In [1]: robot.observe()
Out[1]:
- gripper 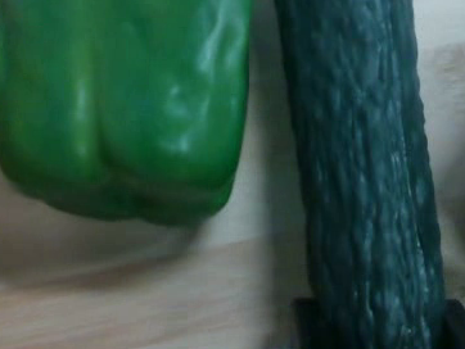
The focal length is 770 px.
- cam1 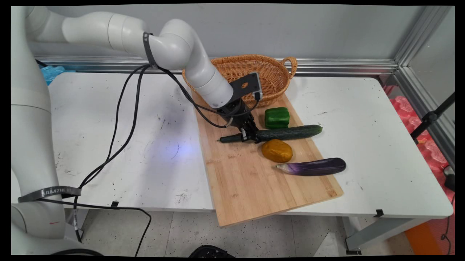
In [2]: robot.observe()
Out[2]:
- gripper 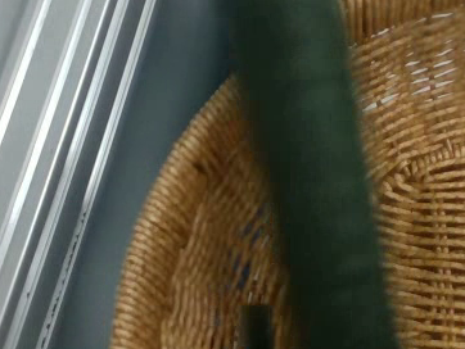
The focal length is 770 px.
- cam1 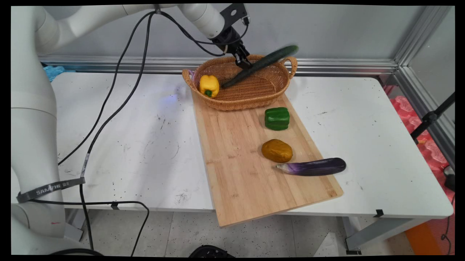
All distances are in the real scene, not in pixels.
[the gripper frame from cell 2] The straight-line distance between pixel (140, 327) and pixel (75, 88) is seven inches.
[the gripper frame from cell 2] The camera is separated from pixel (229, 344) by eleven inches.
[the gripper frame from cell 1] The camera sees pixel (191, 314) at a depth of eight inches.
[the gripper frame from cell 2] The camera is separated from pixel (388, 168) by twelve inches.
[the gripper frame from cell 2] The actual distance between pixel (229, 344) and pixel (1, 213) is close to six inches.
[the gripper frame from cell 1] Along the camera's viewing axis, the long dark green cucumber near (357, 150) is seven inches out.
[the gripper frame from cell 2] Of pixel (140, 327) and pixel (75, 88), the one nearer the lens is pixel (140, 327).
